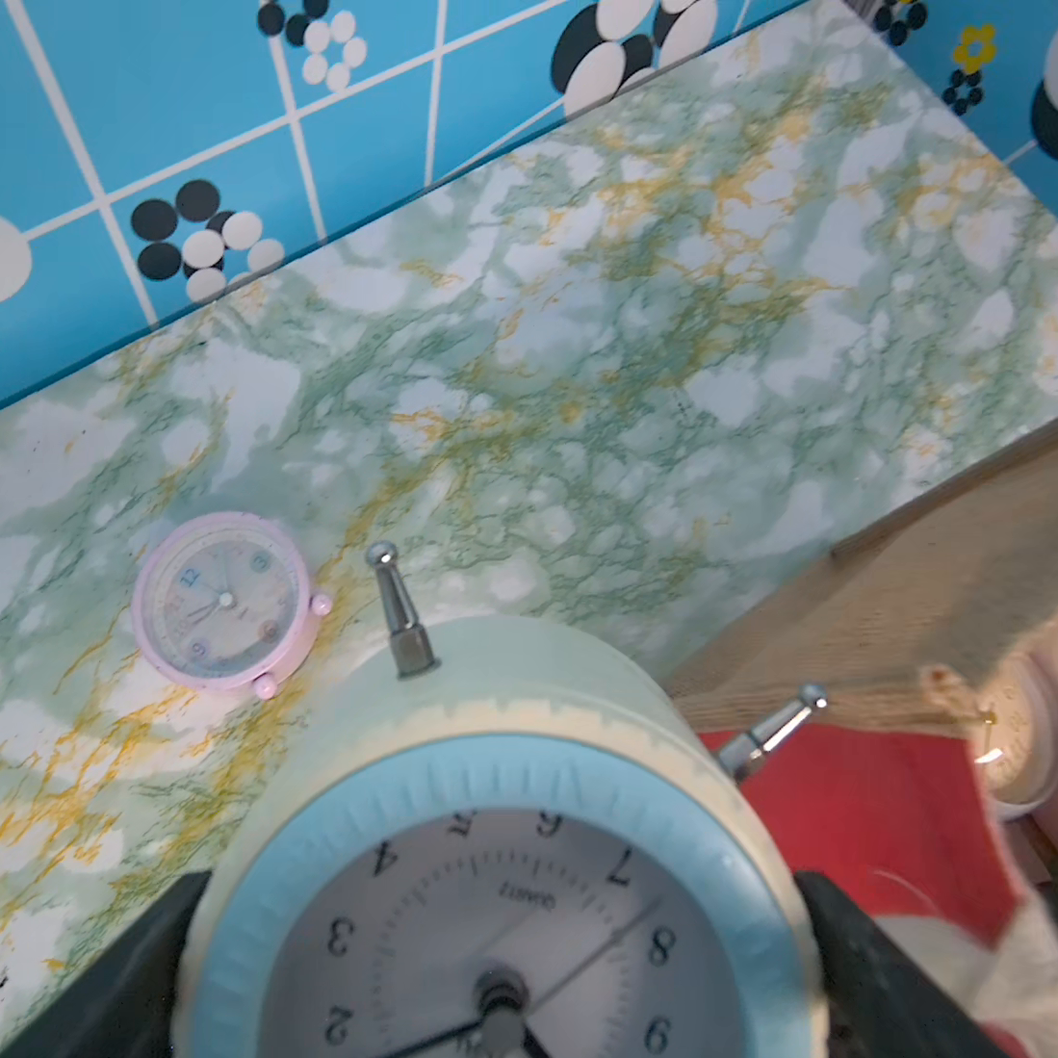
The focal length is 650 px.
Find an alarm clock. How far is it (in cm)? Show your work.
Position in the image: (468, 1020)
Edge pixels: (226, 849), (775, 849)
Span in pixels = 775 − 226 = 549 px
Real span ≈ 6.7 cm
Distance from the camera = focal length × real span ÷ span in pixels = 650 × 6.7 ÷ 549 = 7.9 cm
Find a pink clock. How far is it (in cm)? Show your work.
Position in the image: (230, 607)
Edge pixels: (145, 562), (310, 646)
Span in pixels = √((310 − 145)² + (646 − 562)²) = 185 px
Real span ≈ 9.0 cm
Distance from the camera = focal length × real span ÷ span in pixels = 650 × 9.0 ÷ 185 = 31.6 cm
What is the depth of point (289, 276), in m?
0.410
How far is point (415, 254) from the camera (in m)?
0.423
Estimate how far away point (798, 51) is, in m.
0.514
